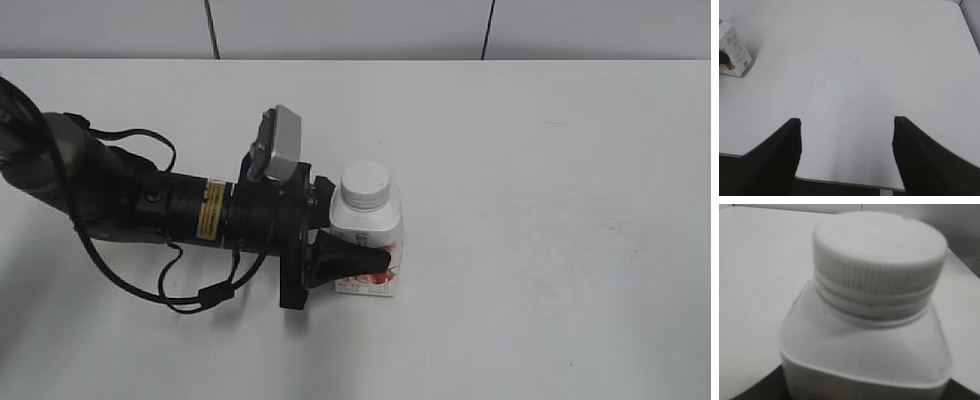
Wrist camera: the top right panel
Q1. How far ahead of your fingertips is the bottle at <733, 51>, counting only the way the gripper faces?
Options: 0.30 m | 0.15 m | 1.16 m | 0.59 m
A1. 0.30 m

Q2. Sideways move to line up with the bottle at <733, 51>, please.
Options: 0.22 m to the left | 0.22 m to the right
A2. 0.22 m to the left

